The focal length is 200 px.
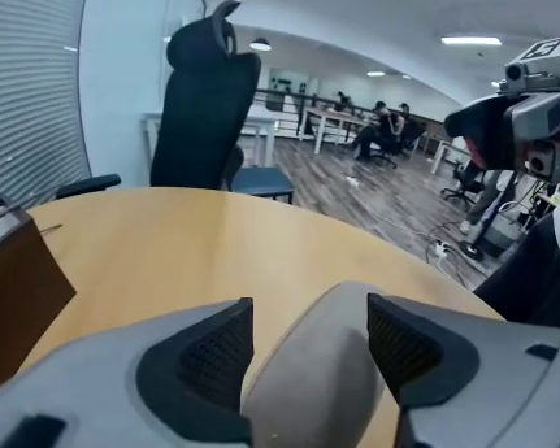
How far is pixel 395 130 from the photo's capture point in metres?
2.591

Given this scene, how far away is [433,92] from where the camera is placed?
320.1 centimetres

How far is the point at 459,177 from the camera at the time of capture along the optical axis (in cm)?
206.9

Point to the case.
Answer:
(311, 388)

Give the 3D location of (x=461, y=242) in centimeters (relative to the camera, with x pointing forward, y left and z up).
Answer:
(141.2, -170.5, -22.0)

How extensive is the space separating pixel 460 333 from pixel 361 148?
3546 millimetres

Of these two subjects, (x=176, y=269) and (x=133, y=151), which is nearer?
(x=176, y=269)

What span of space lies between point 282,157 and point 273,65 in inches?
113.40

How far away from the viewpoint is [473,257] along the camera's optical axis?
4.145 feet

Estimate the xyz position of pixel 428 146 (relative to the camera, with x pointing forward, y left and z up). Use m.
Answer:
(3.761, -3.609, 1.868)

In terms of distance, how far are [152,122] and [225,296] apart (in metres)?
1.597

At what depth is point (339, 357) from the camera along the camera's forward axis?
0.361 feet

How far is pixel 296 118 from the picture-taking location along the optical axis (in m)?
3.912

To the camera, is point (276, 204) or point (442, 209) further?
point (442, 209)

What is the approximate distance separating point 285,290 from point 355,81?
5448 millimetres

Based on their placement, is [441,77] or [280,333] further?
[441,77]

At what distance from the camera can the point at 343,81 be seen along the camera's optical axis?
389.9 centimetres

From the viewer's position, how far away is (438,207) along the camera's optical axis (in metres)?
1.964
